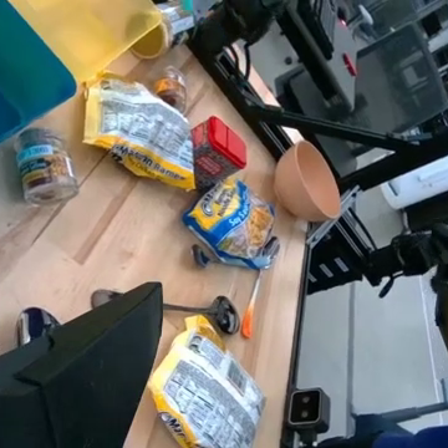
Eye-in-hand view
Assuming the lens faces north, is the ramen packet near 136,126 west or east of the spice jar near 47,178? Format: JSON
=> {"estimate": "east"}
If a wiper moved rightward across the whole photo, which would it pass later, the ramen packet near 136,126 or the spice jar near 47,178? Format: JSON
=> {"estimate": "the ramen packet"}
